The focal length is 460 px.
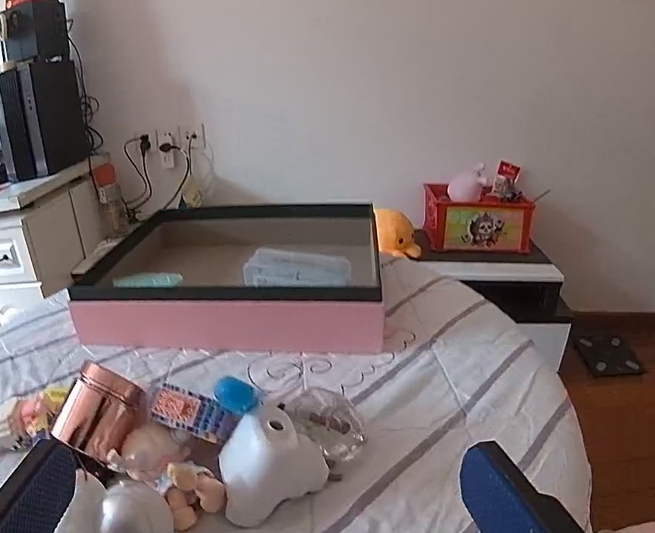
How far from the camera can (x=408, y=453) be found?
270mm

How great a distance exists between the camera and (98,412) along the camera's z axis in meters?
0.24

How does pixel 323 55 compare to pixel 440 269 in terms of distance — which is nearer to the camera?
pixel 440 269

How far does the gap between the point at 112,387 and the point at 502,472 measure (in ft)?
0.74

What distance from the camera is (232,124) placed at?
1.49m

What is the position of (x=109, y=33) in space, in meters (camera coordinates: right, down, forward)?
(-0.728, -0.847, 1.349)

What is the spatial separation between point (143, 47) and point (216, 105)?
0.34 metres

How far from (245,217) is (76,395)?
37.5 cm

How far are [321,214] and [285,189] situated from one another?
1.02 meters

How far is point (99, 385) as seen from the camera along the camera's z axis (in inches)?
9.51

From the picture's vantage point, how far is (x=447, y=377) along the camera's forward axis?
34.1cm

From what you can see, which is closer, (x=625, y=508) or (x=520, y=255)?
(x=625, y=508)

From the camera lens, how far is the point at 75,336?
15.94 inches

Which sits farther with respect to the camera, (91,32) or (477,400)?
(91,32)

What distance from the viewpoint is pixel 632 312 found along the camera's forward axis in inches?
67.15

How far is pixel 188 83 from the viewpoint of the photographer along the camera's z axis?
56.28 inches

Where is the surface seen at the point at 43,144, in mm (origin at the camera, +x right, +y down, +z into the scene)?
(-838, -395, 1176)

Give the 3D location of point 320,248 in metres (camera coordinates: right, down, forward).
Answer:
(-0.009, -0.023, 0.588)

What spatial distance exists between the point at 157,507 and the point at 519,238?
1.39 metres

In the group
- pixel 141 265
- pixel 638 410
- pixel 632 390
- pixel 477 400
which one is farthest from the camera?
pixel 632 390

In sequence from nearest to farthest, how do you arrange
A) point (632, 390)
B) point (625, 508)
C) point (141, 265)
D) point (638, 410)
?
1. point (141, 265)
2. point (625, 508)
3. point (638, 410)
4. point (632, 390)

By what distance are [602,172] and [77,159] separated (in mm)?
1870

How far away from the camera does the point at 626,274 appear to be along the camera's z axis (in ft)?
5.39
